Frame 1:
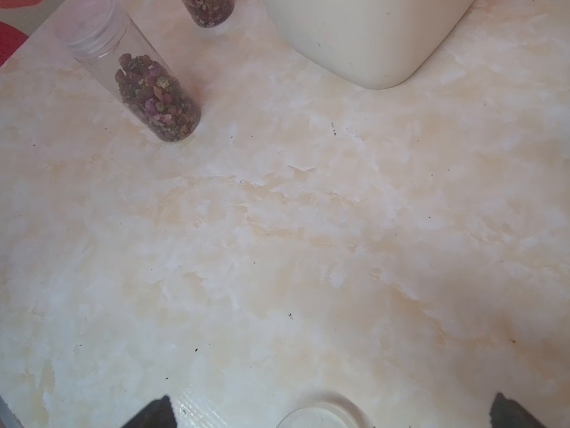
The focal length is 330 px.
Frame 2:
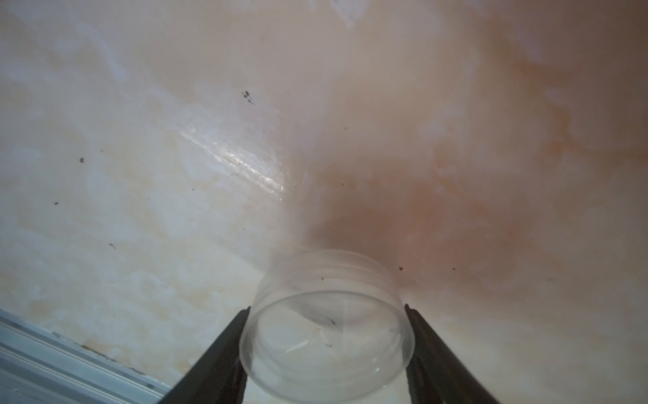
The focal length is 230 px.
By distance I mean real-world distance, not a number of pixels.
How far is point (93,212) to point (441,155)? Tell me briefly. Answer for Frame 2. Best guess: 6.3 inches.
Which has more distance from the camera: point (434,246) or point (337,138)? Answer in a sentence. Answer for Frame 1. Point (337,138) is the more distant one.
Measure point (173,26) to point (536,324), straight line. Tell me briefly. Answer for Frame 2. Around 7.7 inches.
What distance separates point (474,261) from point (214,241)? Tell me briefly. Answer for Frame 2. About 4.8 inches.
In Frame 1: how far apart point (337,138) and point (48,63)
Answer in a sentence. I'd say 17.5 inches.
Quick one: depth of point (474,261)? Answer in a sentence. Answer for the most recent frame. Point (474,261) sits about 4.0 inches away.
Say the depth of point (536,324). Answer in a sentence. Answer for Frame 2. The camera is 4.4 inches from point (536,324).
